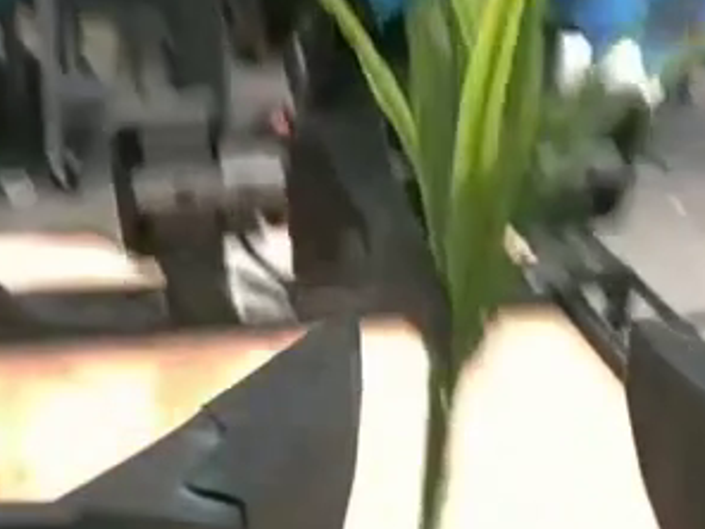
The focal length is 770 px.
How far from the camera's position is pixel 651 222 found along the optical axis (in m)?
2.999

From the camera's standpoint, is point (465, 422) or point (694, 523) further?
point (465, 422)

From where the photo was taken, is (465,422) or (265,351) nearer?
(465,422)

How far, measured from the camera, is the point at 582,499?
0.563m

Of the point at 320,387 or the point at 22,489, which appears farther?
the point at 22,489

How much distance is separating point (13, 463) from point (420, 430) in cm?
29.1

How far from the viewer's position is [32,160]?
277.6cm

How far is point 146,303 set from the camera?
708 mm

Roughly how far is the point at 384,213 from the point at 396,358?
484 mm

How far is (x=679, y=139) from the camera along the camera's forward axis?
3.911 meters

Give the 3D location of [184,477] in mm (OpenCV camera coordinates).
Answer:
(-13, 17, 64)

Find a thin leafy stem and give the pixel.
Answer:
(439,422)

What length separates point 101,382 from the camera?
639mm

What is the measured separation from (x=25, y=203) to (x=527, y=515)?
2412 millimetres

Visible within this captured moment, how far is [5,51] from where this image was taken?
8.371 feet

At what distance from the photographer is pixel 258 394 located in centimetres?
8.0

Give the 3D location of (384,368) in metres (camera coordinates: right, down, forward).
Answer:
(0.030, 0.089, 0.681)

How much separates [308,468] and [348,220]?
16.5 centimetres
